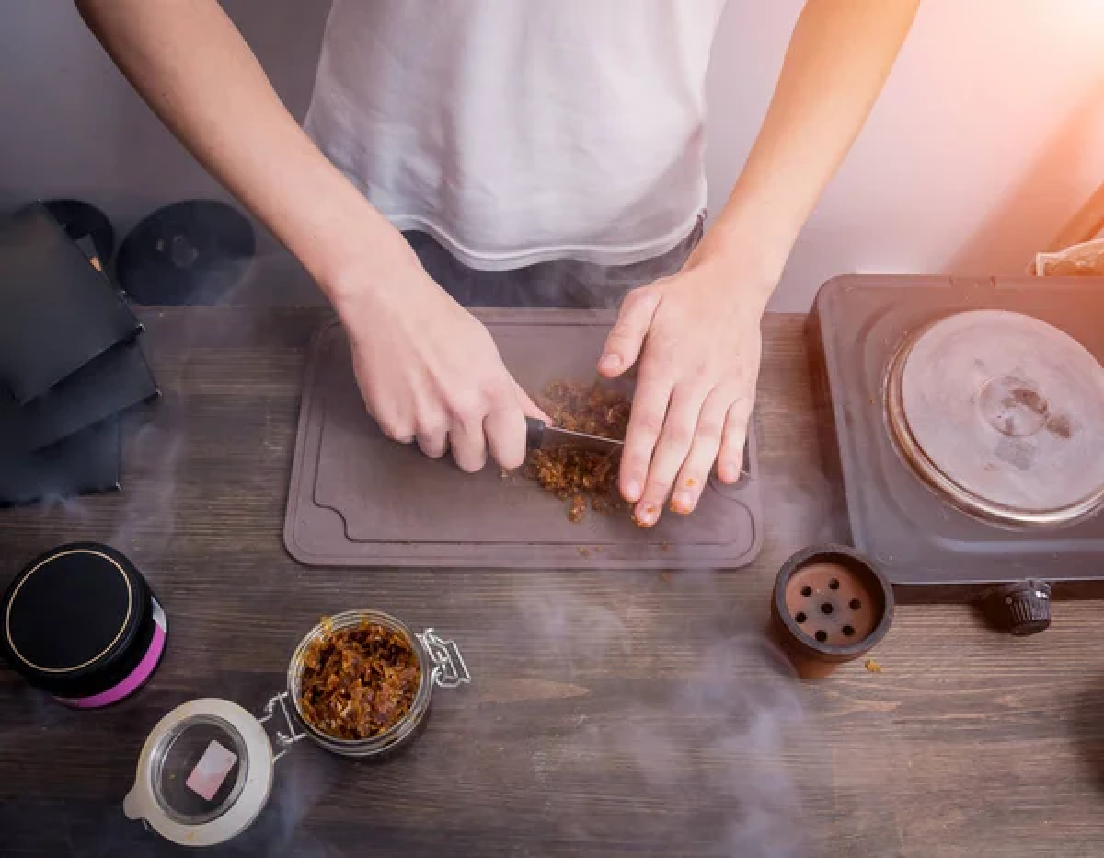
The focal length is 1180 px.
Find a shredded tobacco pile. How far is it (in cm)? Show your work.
Position in the image: (582, 463)
Opposite edges: (576, 521), (586, 385)
Apparent size = √((586 - 576)² + (521 - 385)²) = 136 px
Physical size ≈ 9.5 cm
Depth = focal length × physical size / apparent size = 1180 × 9.5 / 136 = 82.4 cm
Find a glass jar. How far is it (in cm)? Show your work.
Position in the image: (241, 750)
Opposite edges: (127, 812), (455, 647)
Apparent size = √((455 - 127)² + (812 - 647)²) = 367 px
Physical size ≈ 22.4 cm
Depth = focal length × physical size / apparent size = 1180 × 22.4 / 367 = 72.0 cm
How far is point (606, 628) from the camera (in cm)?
79.0
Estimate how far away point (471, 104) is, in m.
0.82
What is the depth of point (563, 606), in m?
0.80
